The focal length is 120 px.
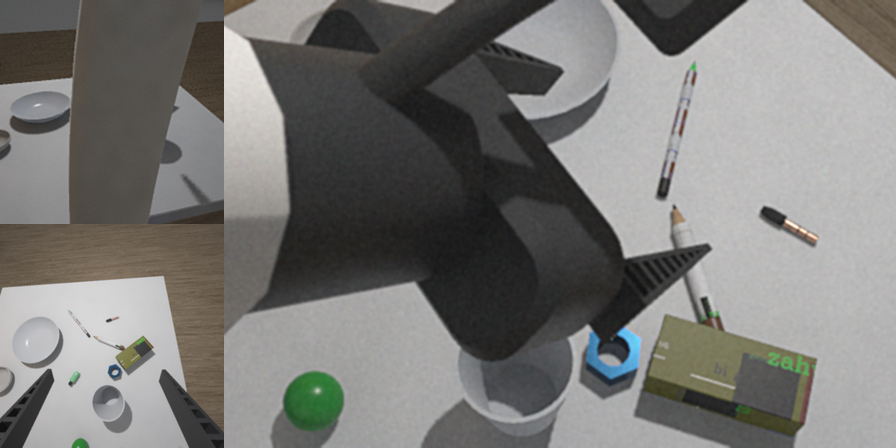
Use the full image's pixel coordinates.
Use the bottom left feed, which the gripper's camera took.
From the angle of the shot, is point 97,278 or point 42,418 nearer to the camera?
point 42,418

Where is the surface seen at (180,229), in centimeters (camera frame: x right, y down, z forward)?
(82.1, -130.6, 148.2)

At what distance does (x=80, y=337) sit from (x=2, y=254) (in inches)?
79.50

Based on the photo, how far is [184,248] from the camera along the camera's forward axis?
54.54 inches

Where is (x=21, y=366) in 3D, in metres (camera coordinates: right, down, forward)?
(-0.321, 0.105, 0.406)

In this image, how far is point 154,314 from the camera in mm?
446

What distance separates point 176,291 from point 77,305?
3.694 ft

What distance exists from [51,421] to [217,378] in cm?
117.6

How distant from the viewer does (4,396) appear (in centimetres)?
37.9

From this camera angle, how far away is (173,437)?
0.333 meters

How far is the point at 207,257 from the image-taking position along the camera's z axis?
1327 millimetres

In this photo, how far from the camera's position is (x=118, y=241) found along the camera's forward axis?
147.0 cm

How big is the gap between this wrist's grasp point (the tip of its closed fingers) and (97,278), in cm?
138.8

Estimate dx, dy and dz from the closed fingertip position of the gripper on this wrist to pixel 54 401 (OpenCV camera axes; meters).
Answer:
(-0.177, 0.170, 0.252)

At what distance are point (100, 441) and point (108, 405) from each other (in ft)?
0.309

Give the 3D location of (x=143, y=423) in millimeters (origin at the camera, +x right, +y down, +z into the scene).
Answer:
(90, 249, 344)

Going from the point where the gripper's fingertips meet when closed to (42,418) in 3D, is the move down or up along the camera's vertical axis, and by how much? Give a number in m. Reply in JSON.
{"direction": "down", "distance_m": 0.213}

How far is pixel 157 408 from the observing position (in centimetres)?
35.5

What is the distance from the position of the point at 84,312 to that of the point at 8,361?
32.6 cm

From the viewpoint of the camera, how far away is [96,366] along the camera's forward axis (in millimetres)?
397

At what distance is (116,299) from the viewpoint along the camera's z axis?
1.549 feet

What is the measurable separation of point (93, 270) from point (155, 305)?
1.164 meters
